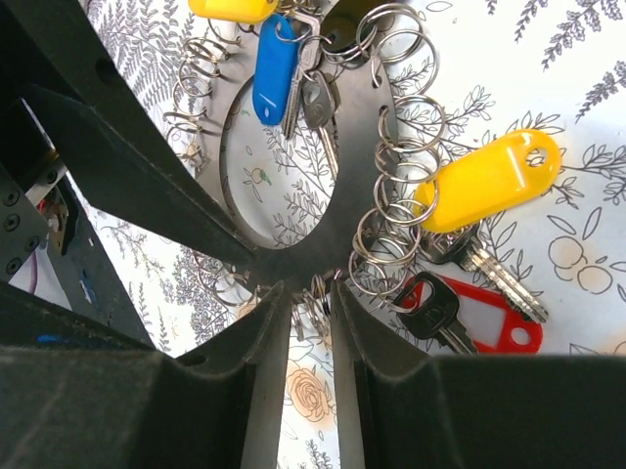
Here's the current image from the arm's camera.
**Question:** Distance from the end of the fingers to the yellow tag seen at [490, 181], please. Report lengths in mm. A rough figure will do.
**Answer:** About 74 mm.

**Question:** What forward advance puts the fingertips level with the plain silver key seen at [318, 97] in mm? A rough figure will do.
**Answer:** 69 mm forward.

**Question:** What's the left-right separation from the fingertips to the plain silver key seen at [318, 97] in mm? A rough figure will do.
**Answer:** Close to 3 mm right.

